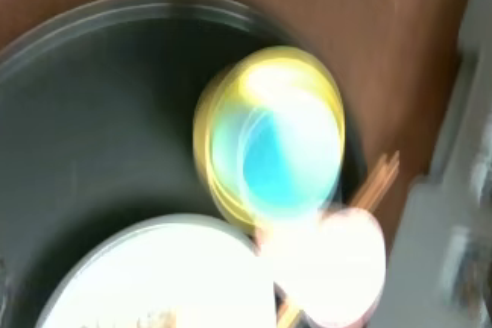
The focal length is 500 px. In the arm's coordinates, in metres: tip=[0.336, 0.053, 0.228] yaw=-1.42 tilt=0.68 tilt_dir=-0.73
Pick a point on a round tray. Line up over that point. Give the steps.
Round tray: at (52, 161)
Where the gripper would land: (41, 132)
Gap right in the picture: about 0.006 m
Gap up in the picture: about -0.018 m
Picture right, in the arm's axes = (cos(yaw), sin(yaw)) = (cos(-1.42), sin(-1.42)) = (0.150, -0.989)
Picture up, in the arm's axes = (-sin(yaw), cos(yaw)) = (0.989, 0.150)
Move = gap right * picture right + gap up * picture up = 0.006 * (0.150, -0.989) + (-0.018) * (0.989, 0.150) = (-0.017, -0.009) m
Goal = tip + move = (0.336, 0.053) + (-0.017, -0.009) = (0.319, 0.044) m
Distance to move = sqrt((-0.017)^2 + (-0.009)^2) = 0.019 m
Already lined up (within 0.02 m)? 0.019 < 0.02, so yes
